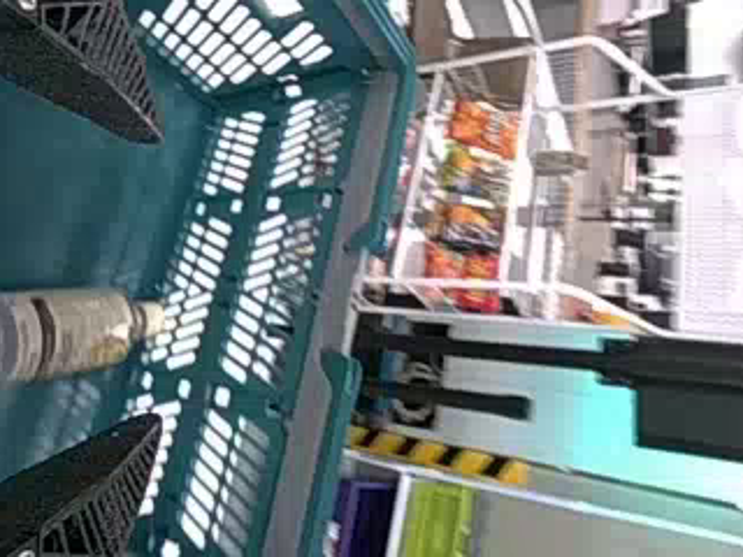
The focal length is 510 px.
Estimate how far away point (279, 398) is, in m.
0.377
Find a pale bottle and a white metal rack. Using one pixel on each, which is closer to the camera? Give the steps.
Pale bottle: pixel (82, 335), depth ≈ 38.2 cm
White metal rack: pixel (426, 281), depth ≈ 120.4 cm
Compare the depths: 38.2 < 120.4
Closer: pale bottle
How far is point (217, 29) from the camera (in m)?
0.427
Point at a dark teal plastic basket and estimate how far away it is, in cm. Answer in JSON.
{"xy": [52, 219], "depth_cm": 41.0}
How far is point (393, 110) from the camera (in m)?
0.414
